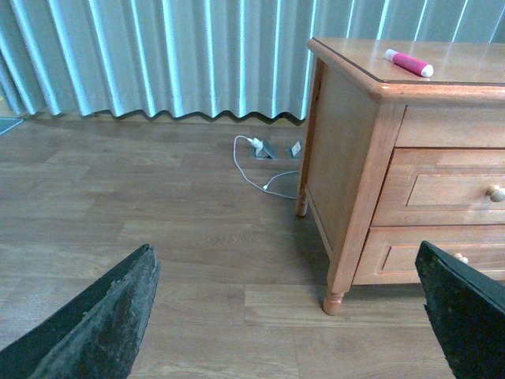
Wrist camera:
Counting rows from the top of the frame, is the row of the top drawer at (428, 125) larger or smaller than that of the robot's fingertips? smaller
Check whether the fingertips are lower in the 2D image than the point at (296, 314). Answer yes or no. no
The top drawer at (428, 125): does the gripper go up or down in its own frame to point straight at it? down
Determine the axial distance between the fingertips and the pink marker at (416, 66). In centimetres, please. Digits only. 37.4
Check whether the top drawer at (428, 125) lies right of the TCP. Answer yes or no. yes
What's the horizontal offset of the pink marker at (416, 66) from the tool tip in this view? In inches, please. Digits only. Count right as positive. 8.4
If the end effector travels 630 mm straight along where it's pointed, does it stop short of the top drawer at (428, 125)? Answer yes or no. no
